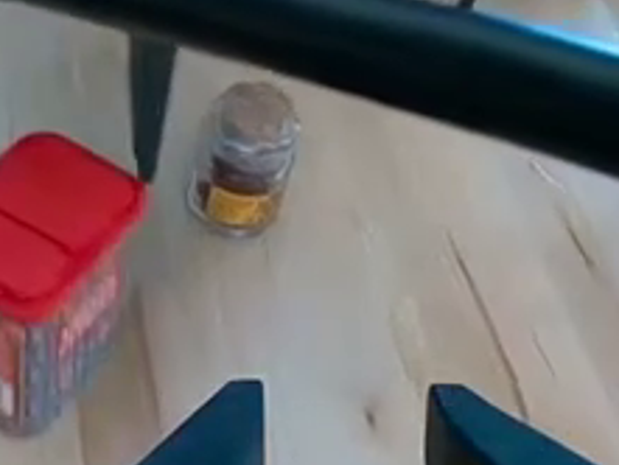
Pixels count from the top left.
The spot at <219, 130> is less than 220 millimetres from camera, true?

No.

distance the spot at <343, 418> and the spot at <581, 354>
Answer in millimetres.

Around 119 millimetres, point to point.

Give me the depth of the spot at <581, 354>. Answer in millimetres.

400 millimetres, roughly.

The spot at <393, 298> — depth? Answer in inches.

15.5 inches, roughly.

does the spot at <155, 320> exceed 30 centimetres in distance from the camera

Yes.

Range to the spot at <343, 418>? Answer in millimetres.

Depth: 349 millimetres.

